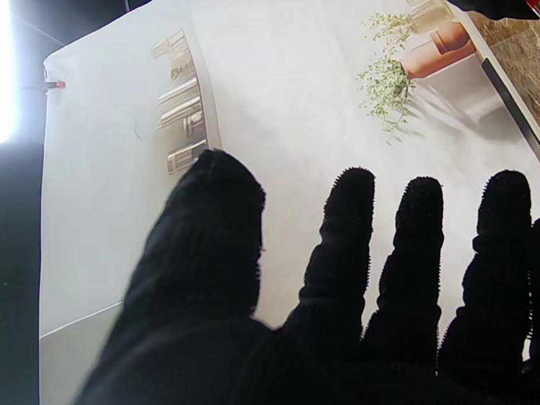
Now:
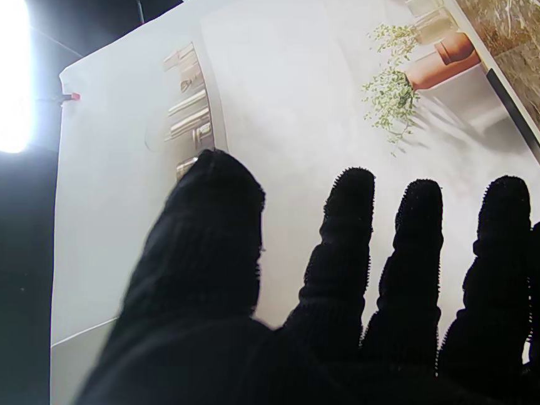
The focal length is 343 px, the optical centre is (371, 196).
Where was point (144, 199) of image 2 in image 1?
[135, 190]
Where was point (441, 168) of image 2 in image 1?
[437, 156]
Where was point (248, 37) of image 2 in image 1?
[240, 24]
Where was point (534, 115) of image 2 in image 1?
[529, 104]
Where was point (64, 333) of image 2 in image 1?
[54, 325]
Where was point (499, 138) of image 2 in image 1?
[494, 127]
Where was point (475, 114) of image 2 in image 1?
[470, 103]
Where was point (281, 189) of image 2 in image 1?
[275, 180]
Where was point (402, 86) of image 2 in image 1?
[397, 74]
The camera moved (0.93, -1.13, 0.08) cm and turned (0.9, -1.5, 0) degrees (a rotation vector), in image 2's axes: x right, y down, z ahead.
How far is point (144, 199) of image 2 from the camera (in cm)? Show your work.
In image 1: (135, 190)
Lens distortion: small
Without the rotation = (135, 190) rotated by (-0.9, 1.5, 0) degrees = (148, 195)
Disparity in x = 148 - 144 = 4 px, too small to triangulate
Depth by eye ≈ 90.1 cm
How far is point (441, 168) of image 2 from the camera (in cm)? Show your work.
In image 1: (437, 156)
Lens distortion: small
Without the rotation = (437, 156) rotated by (-0.9, 1.5, 0) degrees = (446, 161)
Disparity in y = 161 - 168 = -7 px, too small to triangulate
Depth by eye ≈ 67.8 cm
